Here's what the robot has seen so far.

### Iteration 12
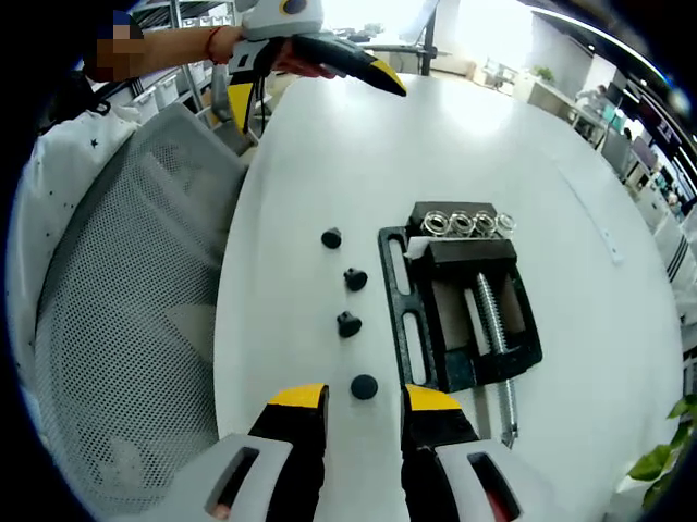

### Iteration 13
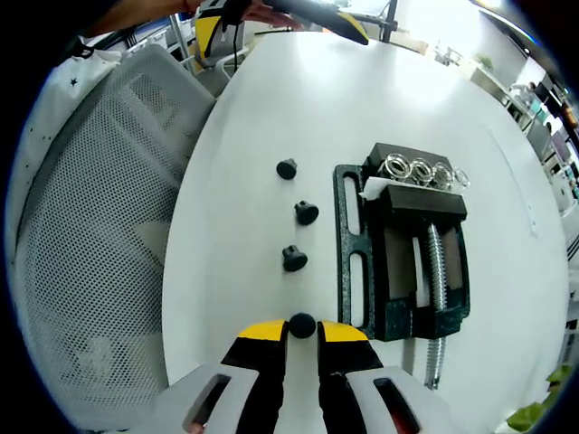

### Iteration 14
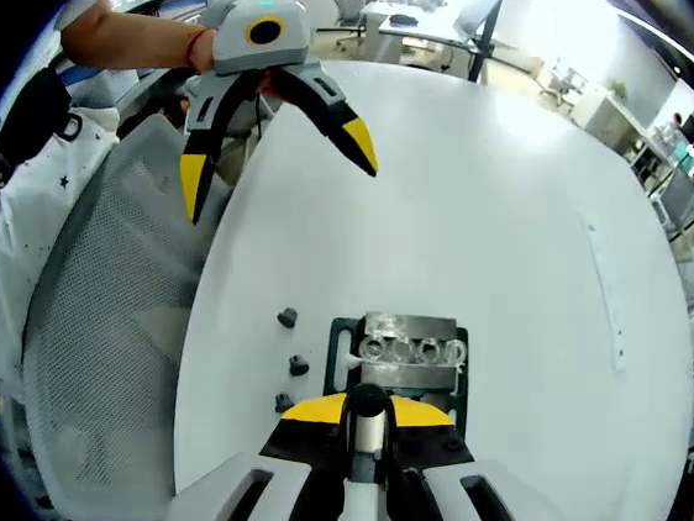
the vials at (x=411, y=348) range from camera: 19 centimetres
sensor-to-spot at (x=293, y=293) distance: 26 centimetres
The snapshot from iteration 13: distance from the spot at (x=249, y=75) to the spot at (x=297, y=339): 38 centimetres
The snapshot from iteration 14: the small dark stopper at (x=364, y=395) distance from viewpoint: 11 centimetres
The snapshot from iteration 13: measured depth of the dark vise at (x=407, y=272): 11 centimetres
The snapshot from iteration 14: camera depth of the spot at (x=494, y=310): 25 centimetres
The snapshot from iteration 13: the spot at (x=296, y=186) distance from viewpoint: 17 centimetres
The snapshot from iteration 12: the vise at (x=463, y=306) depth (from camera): 15 centimetres
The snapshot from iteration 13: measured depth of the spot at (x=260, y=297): 14 centimetres
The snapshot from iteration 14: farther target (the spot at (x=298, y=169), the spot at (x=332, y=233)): the spot at (x=298, y=169)
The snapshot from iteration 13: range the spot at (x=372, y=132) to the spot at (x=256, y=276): 20 centimetres
